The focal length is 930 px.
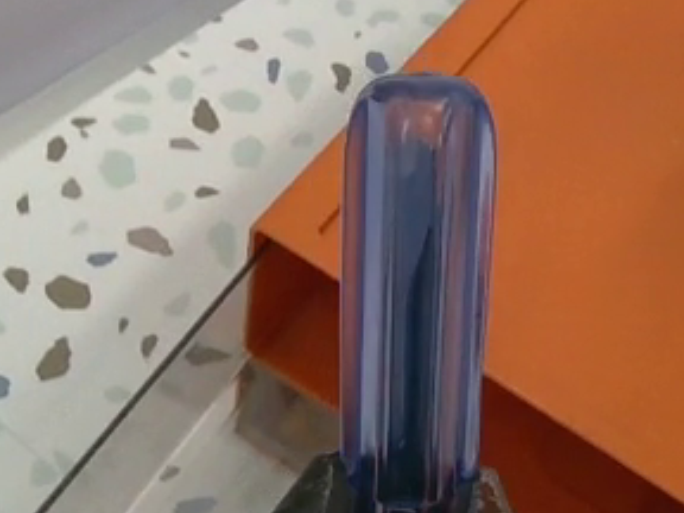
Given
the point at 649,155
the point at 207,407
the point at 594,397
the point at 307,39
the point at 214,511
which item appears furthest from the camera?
the point at 307,39

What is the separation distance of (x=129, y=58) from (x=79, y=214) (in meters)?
0.094

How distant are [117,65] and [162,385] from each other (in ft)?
0.559

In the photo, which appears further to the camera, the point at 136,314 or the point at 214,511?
the point at 136,314

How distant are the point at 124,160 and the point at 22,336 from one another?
0.095 m

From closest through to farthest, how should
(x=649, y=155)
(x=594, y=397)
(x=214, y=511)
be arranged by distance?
(x=594, y=397) → (x=649, y=155) → (x=214, y=511)

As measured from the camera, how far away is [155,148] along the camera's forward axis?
438 millimetres

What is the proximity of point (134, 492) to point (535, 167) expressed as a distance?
0.193 metres

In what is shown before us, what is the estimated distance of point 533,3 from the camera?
0.311 metres

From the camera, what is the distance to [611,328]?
245 millimetres

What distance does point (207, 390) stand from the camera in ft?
1.233

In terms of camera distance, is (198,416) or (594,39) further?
(198,416)

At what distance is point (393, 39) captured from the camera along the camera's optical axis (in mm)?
499

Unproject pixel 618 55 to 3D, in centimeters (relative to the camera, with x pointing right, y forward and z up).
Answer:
(9.2, 30.4, 6.7)

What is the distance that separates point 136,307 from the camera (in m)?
0.393

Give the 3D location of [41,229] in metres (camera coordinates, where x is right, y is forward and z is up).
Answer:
(-0.124, 0.407, 0.011)

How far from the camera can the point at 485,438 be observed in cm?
29.6

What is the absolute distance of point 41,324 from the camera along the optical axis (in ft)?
1.256

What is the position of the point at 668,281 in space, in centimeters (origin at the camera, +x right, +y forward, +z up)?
(9.4, 25.7, -0.7)

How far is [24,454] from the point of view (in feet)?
1.158

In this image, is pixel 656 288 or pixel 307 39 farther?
pixel 307 39

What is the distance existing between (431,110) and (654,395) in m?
0.150

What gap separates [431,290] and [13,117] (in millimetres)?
363
